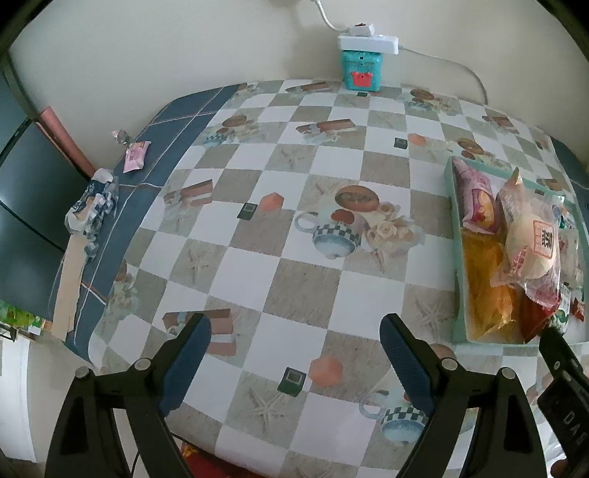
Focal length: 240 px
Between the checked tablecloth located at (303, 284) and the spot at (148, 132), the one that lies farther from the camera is the spot at (148, 132).
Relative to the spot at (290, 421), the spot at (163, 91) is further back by 40.4 centimeters.
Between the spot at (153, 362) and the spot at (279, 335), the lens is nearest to the spot at (153, 362).
